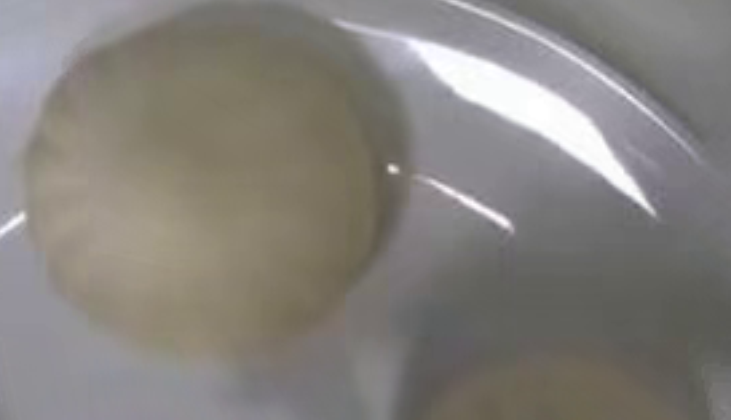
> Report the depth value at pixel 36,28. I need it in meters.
around 0.234 m
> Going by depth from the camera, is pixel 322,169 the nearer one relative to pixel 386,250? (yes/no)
yes
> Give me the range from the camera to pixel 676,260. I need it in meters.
around 0.222 m
